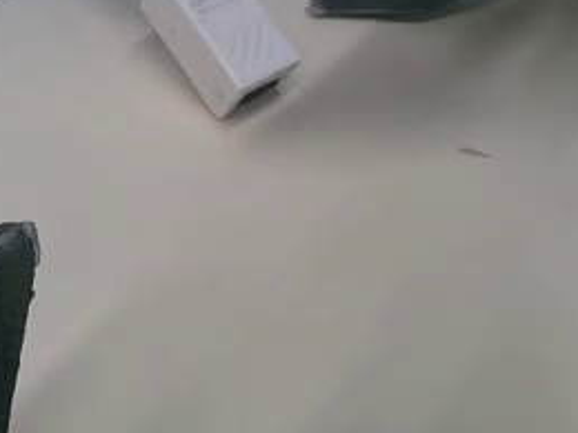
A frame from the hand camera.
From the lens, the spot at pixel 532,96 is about 22.1 centimeters away.
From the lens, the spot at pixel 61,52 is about 21.6 centimeters away.
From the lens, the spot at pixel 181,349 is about 16.4 centimeters away.
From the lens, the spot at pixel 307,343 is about 16.8 centimeters away.
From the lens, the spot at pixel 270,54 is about 19.7 centimeters away.
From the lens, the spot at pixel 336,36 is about 22.9 centimeters away.
